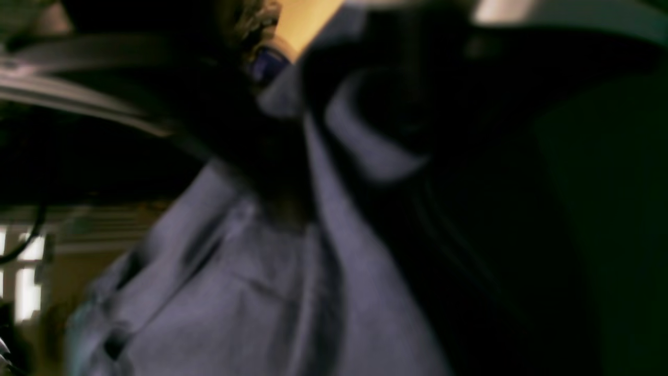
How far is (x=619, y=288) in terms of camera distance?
0.066m

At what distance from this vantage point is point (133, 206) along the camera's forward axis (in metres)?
0.905

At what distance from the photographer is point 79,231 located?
0.780m

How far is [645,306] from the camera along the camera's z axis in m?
0.061

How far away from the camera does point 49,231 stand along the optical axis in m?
0.732

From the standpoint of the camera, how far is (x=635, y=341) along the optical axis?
2.41 inches

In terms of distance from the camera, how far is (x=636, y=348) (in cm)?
6.1

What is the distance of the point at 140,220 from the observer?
35.62 inches

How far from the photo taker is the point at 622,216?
68mm
